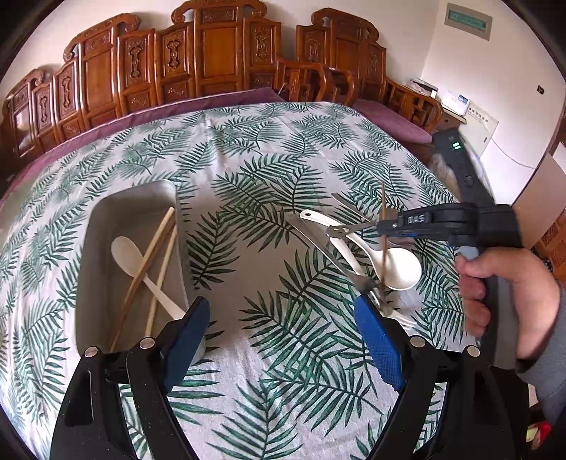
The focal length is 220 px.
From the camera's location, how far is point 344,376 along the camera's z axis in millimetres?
173

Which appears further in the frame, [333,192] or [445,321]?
[333,192]

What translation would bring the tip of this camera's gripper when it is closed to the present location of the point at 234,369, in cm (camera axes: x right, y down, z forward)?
(-4.3, 8.2, 3.8)

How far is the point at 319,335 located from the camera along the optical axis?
0.197m

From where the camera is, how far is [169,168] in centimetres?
33.1

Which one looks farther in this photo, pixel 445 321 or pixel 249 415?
pixel 445 321

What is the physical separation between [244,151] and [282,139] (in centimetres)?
9.3

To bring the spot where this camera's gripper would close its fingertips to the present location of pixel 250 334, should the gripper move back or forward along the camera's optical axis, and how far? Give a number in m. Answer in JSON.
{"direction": "forward", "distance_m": 0.061}

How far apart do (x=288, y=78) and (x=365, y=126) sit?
2.020ft

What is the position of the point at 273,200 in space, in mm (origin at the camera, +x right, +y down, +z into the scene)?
(-13, -57, 304)

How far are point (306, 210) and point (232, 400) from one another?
0.803ft

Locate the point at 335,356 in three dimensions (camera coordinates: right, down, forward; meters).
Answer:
(0.051, 0.112, 0.184)

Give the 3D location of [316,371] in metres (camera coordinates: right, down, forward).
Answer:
(0.031, 0.121, 0.175)

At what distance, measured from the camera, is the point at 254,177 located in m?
0.329

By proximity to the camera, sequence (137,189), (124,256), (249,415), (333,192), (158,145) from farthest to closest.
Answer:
(158,145) → (333,192) → (137,189) → (124,256) → (249,415)

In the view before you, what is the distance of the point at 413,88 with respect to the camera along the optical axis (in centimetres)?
117.0

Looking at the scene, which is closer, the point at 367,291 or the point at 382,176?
the point at 367,291

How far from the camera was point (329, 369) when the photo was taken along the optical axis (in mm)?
176

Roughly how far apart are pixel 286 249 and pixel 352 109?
647mm

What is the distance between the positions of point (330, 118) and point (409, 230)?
0.499m

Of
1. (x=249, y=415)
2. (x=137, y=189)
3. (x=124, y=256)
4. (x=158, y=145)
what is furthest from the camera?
(x=158, y=145)

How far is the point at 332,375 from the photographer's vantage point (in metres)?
0.173

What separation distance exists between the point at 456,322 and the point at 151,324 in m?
0.369

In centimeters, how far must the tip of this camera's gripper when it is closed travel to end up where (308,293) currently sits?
10.0

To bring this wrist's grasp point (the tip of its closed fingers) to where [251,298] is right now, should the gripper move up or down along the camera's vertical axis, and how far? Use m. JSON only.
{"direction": "down", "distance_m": 0.023}

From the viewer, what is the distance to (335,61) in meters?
0.994

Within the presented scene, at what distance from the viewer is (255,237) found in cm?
26.1
